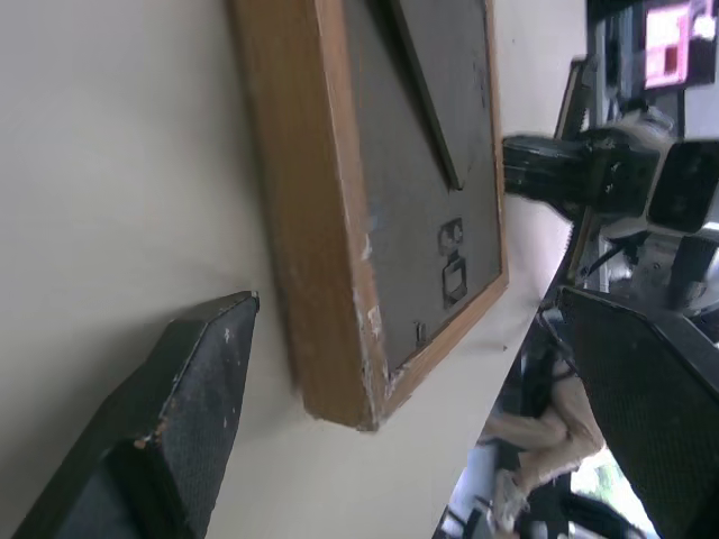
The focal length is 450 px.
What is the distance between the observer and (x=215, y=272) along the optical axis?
0.322 feet

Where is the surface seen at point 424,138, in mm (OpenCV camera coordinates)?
(18, -37, 123)

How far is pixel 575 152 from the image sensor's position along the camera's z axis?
0.236 m

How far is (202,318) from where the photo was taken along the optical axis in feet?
0.246

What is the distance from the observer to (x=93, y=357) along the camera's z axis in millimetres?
78

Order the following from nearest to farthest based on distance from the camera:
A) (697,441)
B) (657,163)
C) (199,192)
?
(697,441) < (199,192) < (657,163)

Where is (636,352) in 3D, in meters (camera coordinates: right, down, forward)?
(0.047, 0.014, 0.074)

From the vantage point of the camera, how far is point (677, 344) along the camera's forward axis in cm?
6.7

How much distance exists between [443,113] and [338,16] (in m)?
0.050

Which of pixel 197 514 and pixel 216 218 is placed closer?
pixel 197 514

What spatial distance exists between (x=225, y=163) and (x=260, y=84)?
19 mm

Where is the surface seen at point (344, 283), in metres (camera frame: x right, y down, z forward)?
(-0.003, 0.003, 0.092)

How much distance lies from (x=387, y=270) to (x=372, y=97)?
39 mm

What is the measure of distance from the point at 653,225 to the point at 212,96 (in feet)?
0.734

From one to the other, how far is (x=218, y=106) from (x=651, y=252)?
245 millimetres

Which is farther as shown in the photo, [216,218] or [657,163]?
[657,163]

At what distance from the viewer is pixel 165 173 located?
8.7 cm

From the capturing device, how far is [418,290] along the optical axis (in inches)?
4.73

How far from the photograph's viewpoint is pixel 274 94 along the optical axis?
0.295 feet

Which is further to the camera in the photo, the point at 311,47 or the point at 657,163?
the point at 657,163

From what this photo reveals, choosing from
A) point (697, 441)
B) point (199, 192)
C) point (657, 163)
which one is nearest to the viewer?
point (697, 441)

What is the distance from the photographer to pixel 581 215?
24.9 cm

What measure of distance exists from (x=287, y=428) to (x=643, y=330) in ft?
0.281
